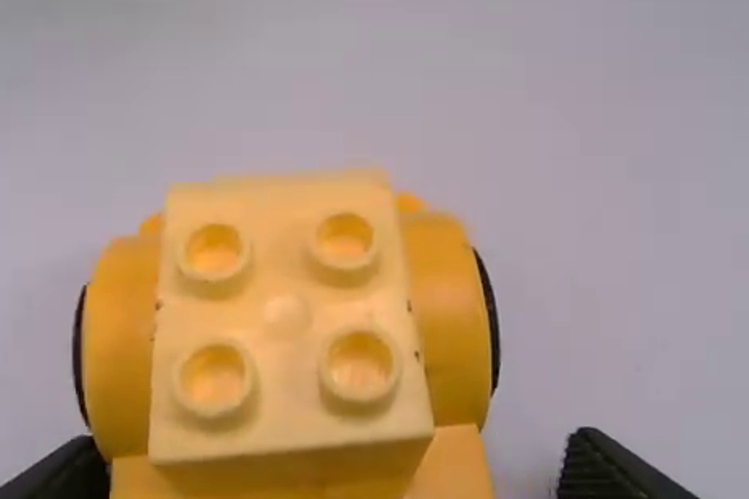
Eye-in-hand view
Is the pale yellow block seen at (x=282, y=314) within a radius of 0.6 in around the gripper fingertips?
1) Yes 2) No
2

